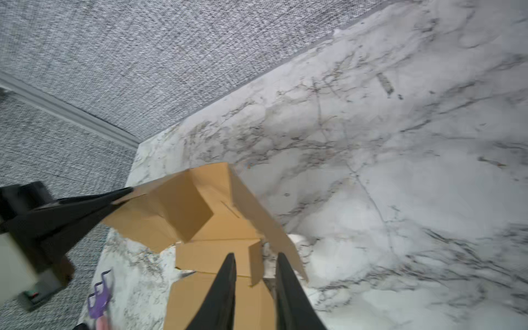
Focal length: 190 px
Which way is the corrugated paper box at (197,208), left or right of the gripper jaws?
left
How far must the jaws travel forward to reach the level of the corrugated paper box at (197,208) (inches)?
3.1 inches
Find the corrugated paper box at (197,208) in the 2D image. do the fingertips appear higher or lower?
lower
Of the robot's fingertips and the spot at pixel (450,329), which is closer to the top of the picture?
the robot's fingertips
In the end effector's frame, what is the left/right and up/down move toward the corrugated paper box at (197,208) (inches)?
left by 2.2 inches, then down by 1.3 inches
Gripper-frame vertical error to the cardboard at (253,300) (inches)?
down by 7.4 inches
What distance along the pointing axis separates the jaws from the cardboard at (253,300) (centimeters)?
8.1 centimeters
